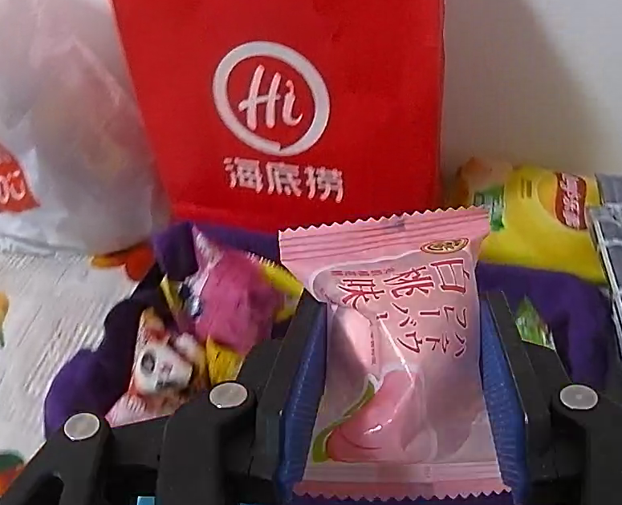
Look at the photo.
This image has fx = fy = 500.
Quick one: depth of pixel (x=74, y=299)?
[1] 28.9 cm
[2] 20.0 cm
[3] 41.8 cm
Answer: [3]
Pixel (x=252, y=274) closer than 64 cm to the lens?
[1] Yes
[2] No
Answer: [1]
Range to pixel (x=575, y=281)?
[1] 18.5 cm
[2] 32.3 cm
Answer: [2]
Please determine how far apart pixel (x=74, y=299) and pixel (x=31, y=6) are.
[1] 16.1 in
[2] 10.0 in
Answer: [2]
